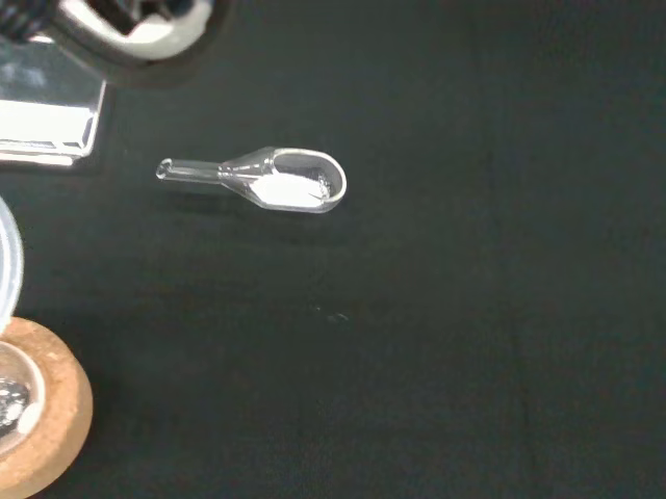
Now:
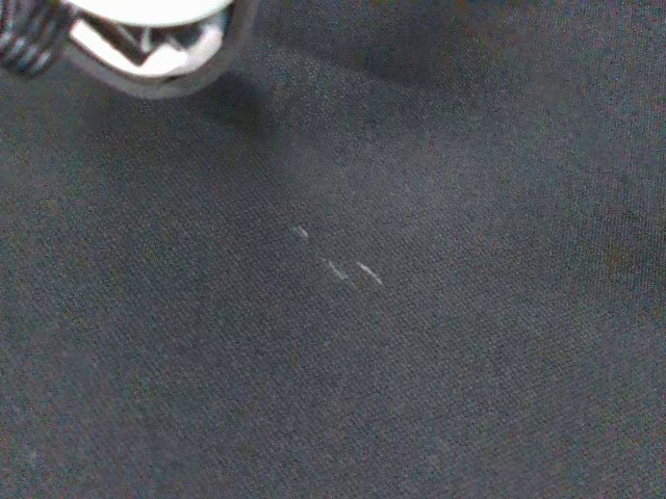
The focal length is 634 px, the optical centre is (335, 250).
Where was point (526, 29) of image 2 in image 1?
[378, 210]
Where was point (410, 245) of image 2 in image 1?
[355, 303]
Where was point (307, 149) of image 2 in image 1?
[310, 277]
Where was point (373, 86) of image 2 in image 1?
[327, 248]
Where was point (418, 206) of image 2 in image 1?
[354, 288]
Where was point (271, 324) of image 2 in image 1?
[315, 341]
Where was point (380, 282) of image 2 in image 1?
[348, 318]
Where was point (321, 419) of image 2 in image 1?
[340, 367]
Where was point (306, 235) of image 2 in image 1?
[319, 308]
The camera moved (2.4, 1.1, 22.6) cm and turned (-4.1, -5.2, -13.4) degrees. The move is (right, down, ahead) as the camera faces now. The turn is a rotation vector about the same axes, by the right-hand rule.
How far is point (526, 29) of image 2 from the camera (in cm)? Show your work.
Same point in image 1: (378, 210)
Lens distortion: small
Corrected for the turn = (378, 210) rotated by (4.1, 5.2, 13.4) degrees = (450, 182)
Parallax in y = 182 - 29 = 153 px
Pixels from centre = 182 - 250 = -68 px
Depth = (focal length × move down - pixels from centre × move ahead) / parallax = (634 × 1.1 - (-68) × 22.6) / 153 = (697.4 - (-1536.8)) / 153 = 2234.2 / 153 = 14.6 cm
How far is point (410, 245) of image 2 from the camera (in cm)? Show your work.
Same point in image 1: (355, 303)
Lens distortion: small
Corrected for the turn = (355, 303) rotated by (4.1, 5.2, 13.4) degrees = (405, 268)
Parallax in y = 268 - 245 = 23 px
Pixels from centre = 268 - 250 = 18 px
Depth = (focal length × move down - pixels from centre × move ahead) / parallax = (634 × 1.1 - 18 × 22.6) / 23 = (697.4 - 406.8) / 23 = 290.6 / 23 = 12.6 cm
